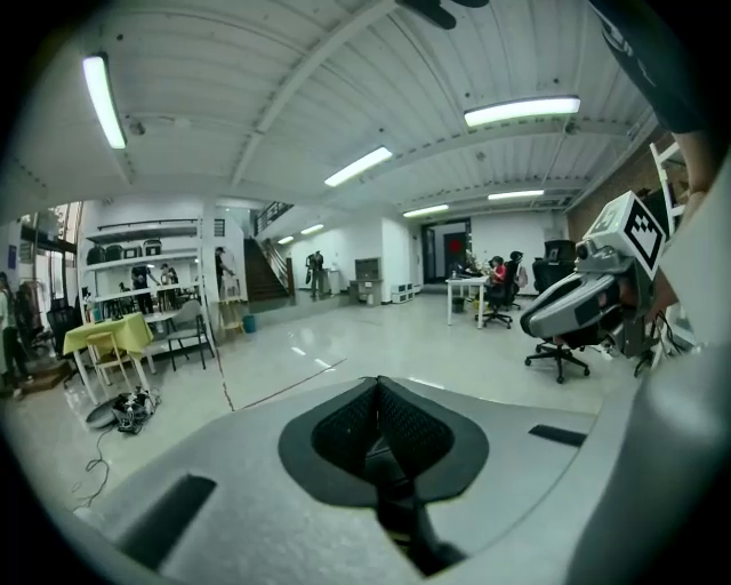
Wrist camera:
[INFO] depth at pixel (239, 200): 520.0cm
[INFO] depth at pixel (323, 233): 528.9cm
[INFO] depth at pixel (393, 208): 452.8cm
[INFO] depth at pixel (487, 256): 468.8cm
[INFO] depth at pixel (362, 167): 205.2cm
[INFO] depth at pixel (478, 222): 468.2cm
